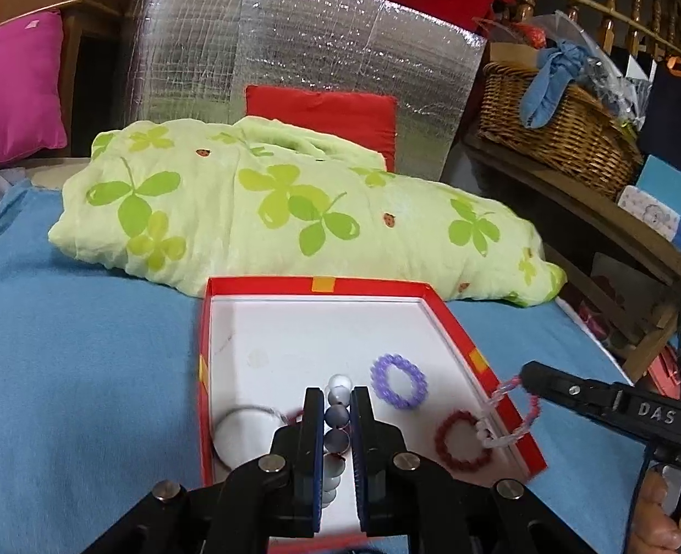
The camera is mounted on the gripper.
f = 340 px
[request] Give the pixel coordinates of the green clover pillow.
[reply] (277, 219)
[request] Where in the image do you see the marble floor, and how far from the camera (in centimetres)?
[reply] No marble floor in this image
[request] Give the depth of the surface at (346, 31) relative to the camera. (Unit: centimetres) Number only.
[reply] 75.2
